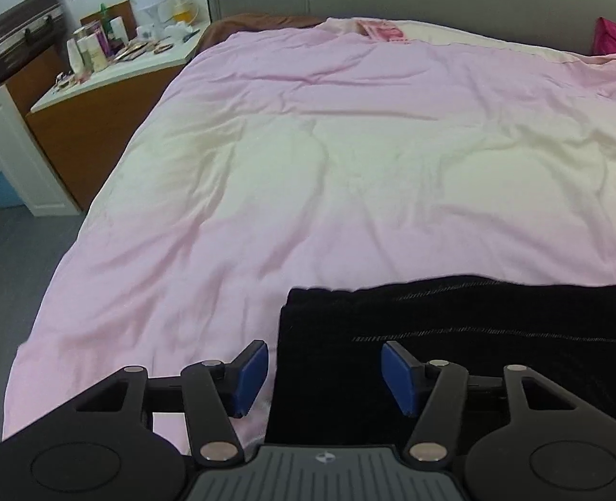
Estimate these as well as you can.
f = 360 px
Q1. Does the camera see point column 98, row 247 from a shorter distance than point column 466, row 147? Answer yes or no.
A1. Yes

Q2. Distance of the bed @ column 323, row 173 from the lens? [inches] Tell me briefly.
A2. 17.1 in or so.

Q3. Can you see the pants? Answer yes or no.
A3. Yes

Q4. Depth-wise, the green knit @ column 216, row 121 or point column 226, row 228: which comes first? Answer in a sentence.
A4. I don't see any green knit in this image.

